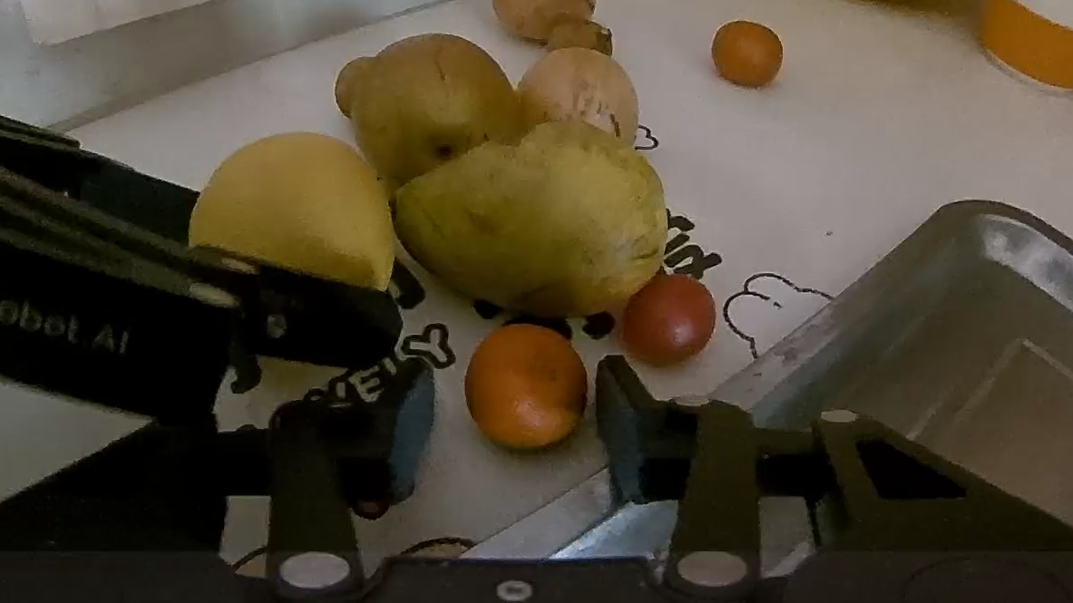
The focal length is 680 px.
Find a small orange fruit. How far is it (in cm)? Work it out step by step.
Position in the image: (526, 384)
Endpoints: (526, 324), (526, 451)
Apparent size = 451 - 324 = 127 px
Physical size ≈ 3.0 cm
Distance = focal length × physical size / apparent size = 680 × 3.0 / 127 = 16.1 cm
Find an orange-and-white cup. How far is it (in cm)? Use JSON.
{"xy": [1047, 12], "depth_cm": 28.5}
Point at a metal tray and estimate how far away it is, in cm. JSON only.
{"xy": [989, 311], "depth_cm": 18.8}
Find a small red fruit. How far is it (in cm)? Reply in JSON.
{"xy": [668, 318], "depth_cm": 17.1}
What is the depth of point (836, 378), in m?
0.17
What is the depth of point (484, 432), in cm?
15.3
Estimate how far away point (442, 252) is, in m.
0.17
